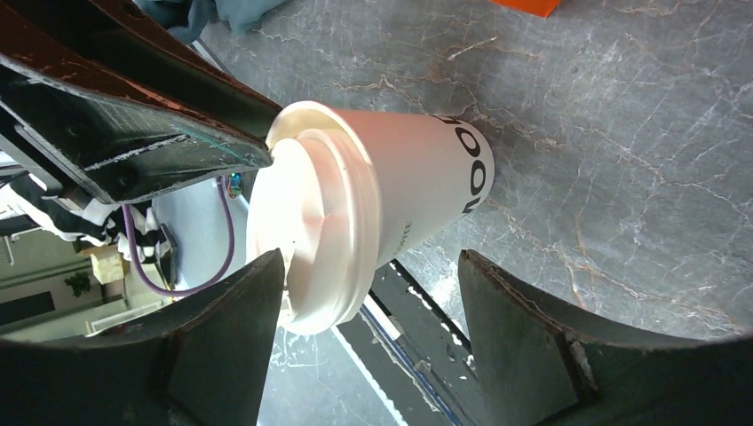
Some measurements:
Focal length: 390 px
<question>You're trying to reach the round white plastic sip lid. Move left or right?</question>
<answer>Left!</answer>
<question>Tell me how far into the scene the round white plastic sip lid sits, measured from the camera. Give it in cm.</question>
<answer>14.2 cm.</answer>
